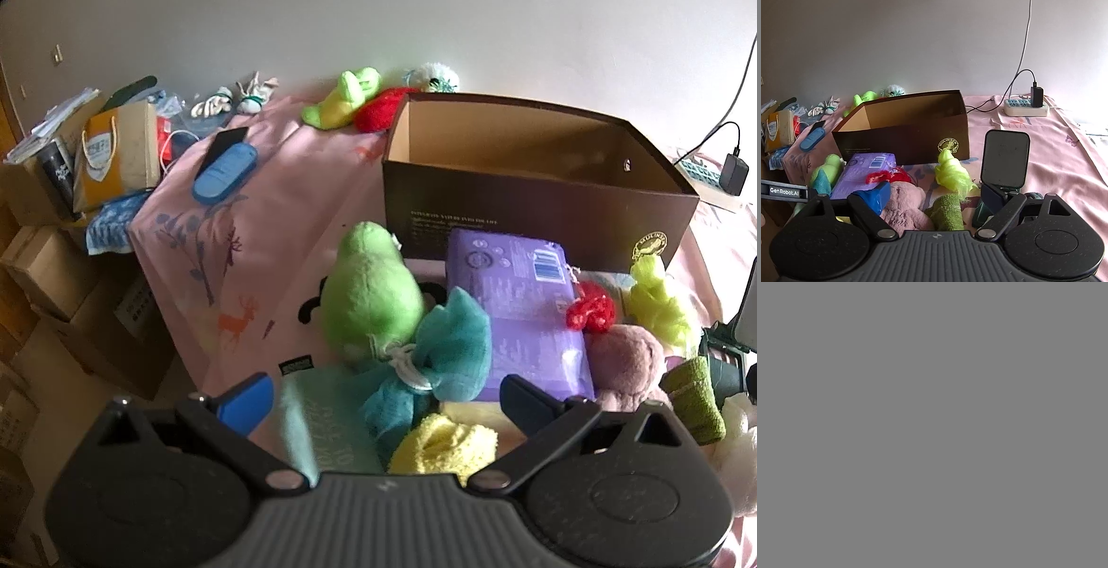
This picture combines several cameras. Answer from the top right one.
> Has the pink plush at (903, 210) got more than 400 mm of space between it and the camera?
no
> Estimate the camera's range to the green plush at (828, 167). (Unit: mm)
320 mm
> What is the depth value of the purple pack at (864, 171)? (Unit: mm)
297 mm
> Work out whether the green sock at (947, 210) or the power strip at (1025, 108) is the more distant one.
the power strip
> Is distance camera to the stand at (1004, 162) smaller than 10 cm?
no
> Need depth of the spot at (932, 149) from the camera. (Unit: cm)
36.8 cm
